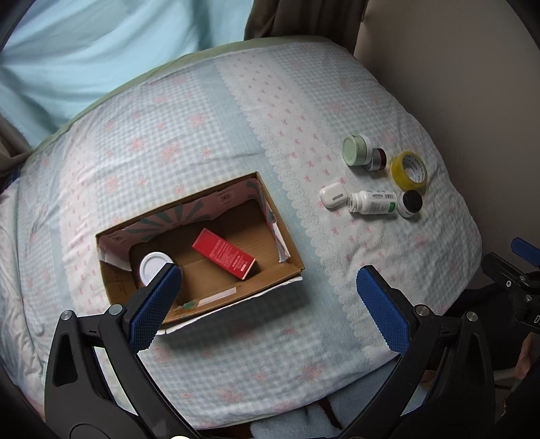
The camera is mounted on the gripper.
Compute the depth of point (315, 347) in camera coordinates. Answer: Approx. 12.4 inches
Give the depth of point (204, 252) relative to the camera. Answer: Approx. 13.1 inches
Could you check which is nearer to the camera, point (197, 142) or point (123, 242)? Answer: Point (123, 242)
